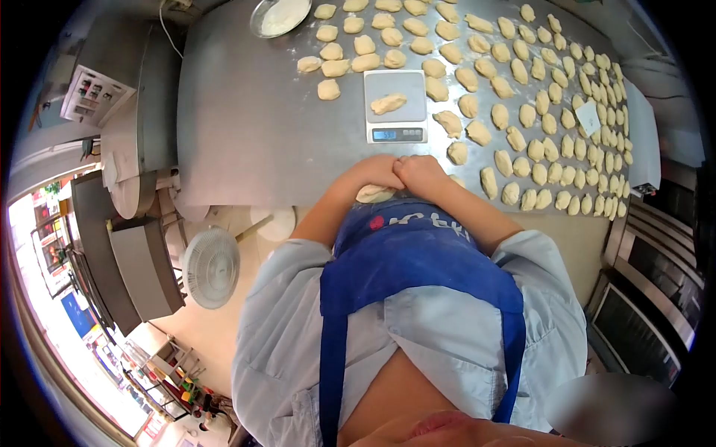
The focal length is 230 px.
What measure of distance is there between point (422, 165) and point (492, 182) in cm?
23.6

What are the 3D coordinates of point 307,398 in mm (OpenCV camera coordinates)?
(-47, 159, 154)

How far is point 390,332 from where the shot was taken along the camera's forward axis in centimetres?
18.1

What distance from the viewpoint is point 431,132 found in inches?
20.55

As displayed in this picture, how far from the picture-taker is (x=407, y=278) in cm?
20.0

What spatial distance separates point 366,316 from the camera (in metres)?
0.207

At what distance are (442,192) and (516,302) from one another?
267 mm

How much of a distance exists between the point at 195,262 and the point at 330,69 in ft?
2.541

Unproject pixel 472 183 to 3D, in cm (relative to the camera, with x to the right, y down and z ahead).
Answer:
(29.3, -9.4, 54.7)

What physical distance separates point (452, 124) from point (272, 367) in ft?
1.904

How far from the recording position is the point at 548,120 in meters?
0.435

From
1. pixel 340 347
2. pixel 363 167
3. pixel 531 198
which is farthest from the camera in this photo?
pixel 531 198

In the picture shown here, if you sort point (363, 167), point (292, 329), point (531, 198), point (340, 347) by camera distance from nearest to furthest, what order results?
1. point (340, 347)
2. point (292, 329)
3. point (363, 167)
4. point (531, 198)

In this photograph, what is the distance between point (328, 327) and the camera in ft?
0.630

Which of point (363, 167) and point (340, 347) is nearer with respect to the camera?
point (340, 347)

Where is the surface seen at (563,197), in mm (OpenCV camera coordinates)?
(628, -68, 501)

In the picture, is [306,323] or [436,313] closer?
[436,313]

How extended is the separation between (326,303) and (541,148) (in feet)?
2.141

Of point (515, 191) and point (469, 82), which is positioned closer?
point (469, 82)

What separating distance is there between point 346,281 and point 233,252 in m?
0.842

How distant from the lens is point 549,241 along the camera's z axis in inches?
10.71

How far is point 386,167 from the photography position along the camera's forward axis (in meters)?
0.463

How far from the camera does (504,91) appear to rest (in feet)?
1.443
